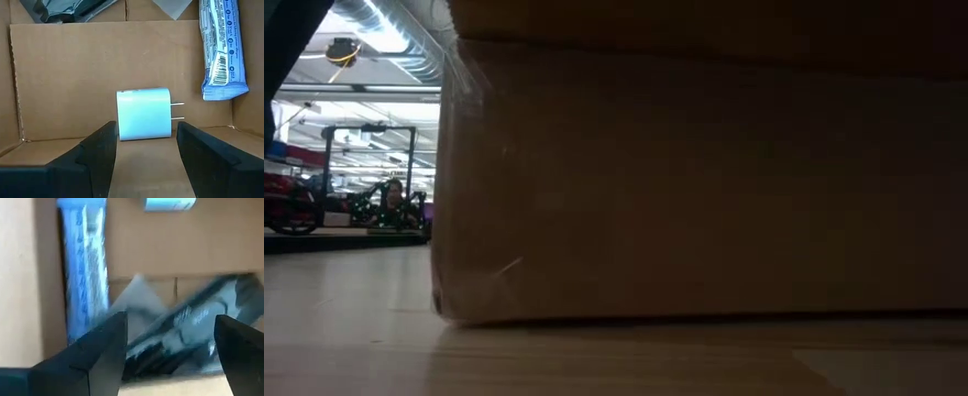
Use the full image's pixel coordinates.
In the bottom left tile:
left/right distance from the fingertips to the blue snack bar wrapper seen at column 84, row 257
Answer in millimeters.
Something like 59 mm to the left.
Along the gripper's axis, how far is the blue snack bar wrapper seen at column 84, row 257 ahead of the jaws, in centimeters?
Still 10.0 cm.
